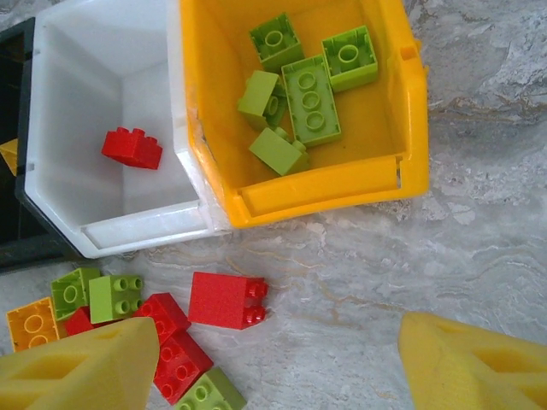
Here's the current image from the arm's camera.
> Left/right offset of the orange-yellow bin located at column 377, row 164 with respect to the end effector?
Right 5.6 centimeters
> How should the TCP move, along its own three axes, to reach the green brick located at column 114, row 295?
Left 11.5 centimeters, down 8.7 centimeters, forward 11.8 centimeters
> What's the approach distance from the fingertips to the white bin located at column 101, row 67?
24.3 centimeters
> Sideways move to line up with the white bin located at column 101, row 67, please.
Left 15.1 centimeters
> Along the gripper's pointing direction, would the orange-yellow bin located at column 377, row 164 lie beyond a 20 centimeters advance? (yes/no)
No
